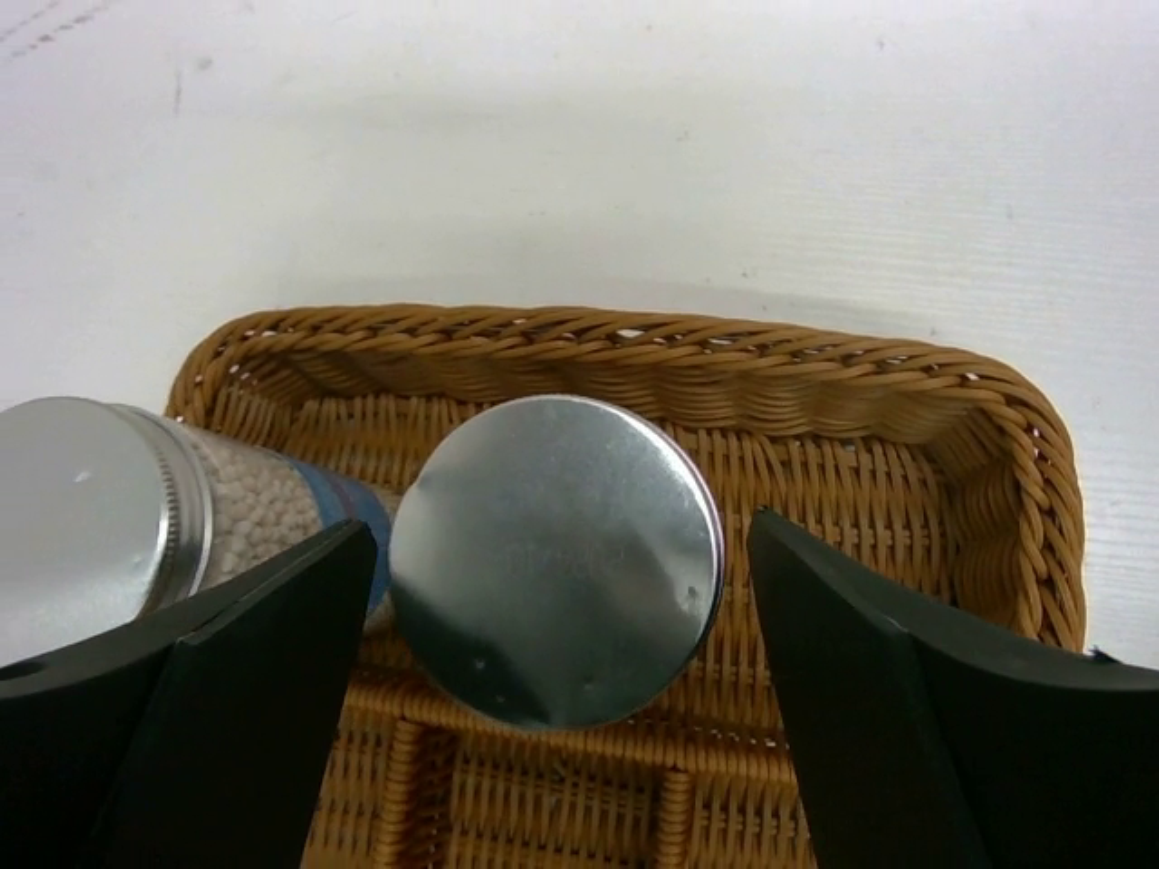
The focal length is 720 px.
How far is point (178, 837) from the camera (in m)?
0.079
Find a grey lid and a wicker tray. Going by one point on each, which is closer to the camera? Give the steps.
Grey lid: pixel (556, 553), depth: about 12.1 cm
Wicker tray: pixel (915, 453), depth: about 25.1 cm
Compare the depths: 12.1 < 25.1
Closer: grey lid
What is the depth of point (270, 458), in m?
0.190
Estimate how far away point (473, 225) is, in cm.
31.3
